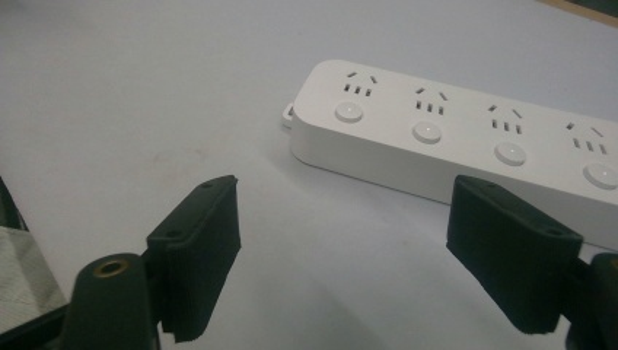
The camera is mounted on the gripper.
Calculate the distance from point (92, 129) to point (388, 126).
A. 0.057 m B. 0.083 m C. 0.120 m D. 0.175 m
D
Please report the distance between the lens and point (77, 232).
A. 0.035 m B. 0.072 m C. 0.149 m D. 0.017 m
C
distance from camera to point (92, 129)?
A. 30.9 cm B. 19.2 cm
B
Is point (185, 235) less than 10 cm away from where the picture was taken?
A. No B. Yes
B
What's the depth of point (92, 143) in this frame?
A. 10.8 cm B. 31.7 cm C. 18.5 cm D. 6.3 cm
C
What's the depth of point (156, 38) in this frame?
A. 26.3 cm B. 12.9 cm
A
